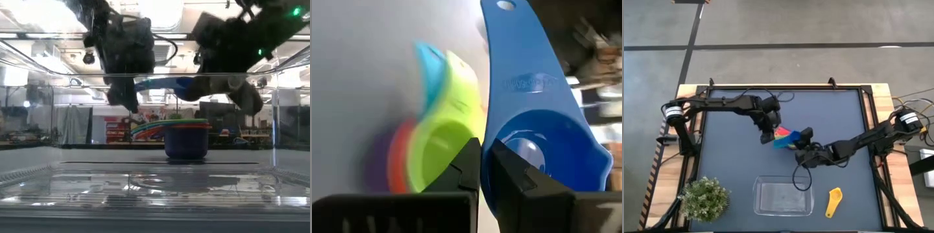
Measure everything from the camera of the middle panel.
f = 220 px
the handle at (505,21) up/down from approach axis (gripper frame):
Up: 6.2 cm.
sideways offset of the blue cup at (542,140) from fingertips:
Right: 3.1 cm.
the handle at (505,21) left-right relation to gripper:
Right.
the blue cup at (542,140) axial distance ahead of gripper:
1.1 cm.
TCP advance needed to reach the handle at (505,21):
5.1 cm.
